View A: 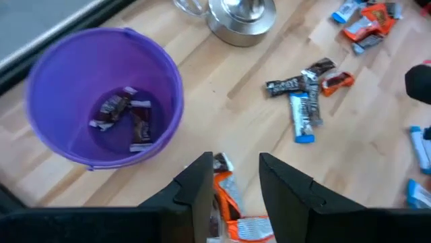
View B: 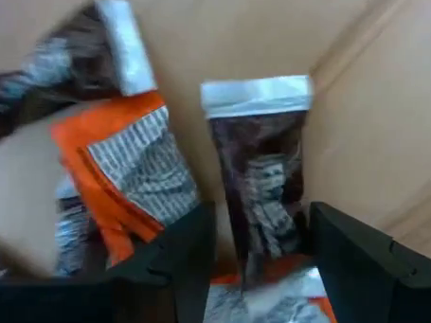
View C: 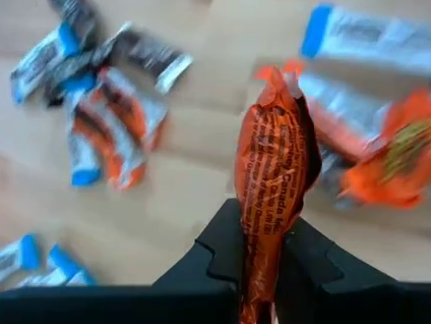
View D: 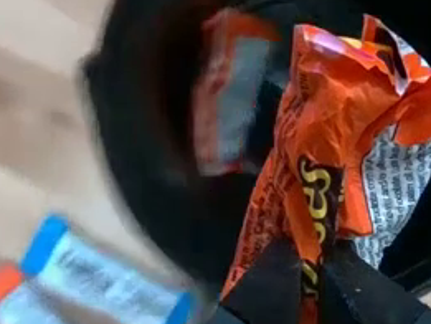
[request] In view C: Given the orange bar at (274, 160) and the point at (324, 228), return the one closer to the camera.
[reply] The orange bar at (274, 160).
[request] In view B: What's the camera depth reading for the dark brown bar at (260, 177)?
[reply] Approximately 0.095 m.
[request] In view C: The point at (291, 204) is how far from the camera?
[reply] Approximately 0.080 m.
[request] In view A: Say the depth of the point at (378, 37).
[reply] Approximately 0.467 m.
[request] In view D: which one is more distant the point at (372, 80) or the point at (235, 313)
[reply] The point at (372, 80).
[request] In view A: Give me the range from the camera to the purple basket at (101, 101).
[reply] Approximately 0.317 m.
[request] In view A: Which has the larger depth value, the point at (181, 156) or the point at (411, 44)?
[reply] The point at (411, 44).
